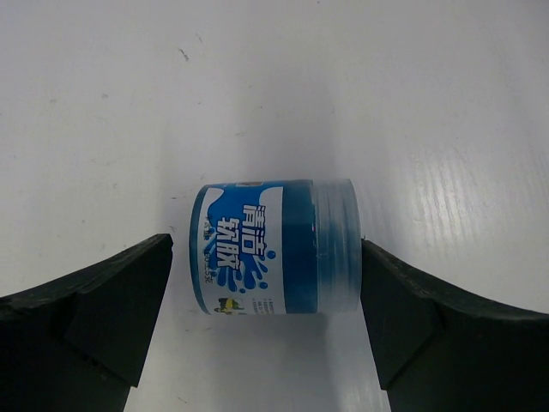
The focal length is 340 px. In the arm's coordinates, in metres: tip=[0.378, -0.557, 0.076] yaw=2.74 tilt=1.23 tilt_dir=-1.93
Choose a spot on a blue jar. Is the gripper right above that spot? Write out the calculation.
Blue jar: pixel (274, 250)
Spot straight below the gripper: (260, 246)
Error right in the image ≈ 0.008 m
Error up in the image ≈ -0.006 m
Image right, in the arm's axes = (cos(yaw), sin(yaw)) = (cos(2.74), sin(2.74)) = (-0.920, 0.391)
Image up, in the arm's axes = (-sin(yaw), cos(yaw)) = (-0.391, -0.920)
Move = error right × image right + error up × image up = 0.008 × (-0.920, 0.391) + (-0.006) × (-0.391, -0.920) = (-0.005, 0.009) m
Goal = tip + move = (0.378, -0.557) + (-0.005, 0.009) = (0.373, -0.548) m
Length of the move = √((-0.005)² + 0.009²) = 0.010 m
Lined up (within 0.02 m)? 0.010 < 0.02, so yes
